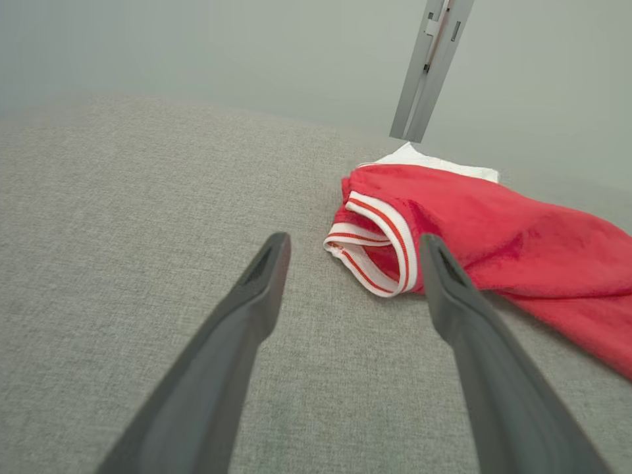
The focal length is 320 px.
Pixel (396,246) lies at roughly 7.3 inches from the camera.
The range from the camera to pixel (210,439) is 2.4 inches.
Along the optical axis, pixel (186,169) lies beyond pixel (218,326) by 8.2 inches.
Measured from the camera, the farther of pixel (228,431) and pixel (496,240) is pixel (496,240).
In this image, the depth of pixel (355,138) is roughly 15.4 inches.
